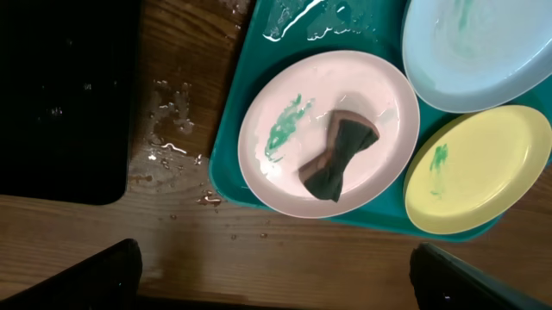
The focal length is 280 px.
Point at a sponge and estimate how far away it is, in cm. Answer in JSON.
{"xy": [354, 134], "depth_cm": 26.9}
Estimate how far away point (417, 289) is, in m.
0.09
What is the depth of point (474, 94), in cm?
29.0
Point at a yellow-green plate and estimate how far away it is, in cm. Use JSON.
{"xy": [478, 164], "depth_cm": 35.5}
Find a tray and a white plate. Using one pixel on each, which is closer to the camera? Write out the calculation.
Tray: at (319, 29), depth ≈ 24.2 cm
White plate: at (346, 80), depth ≈ 26.6 cm
Comparison: 24.2 < 26.6
Answer: tray
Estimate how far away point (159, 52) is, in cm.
23.3
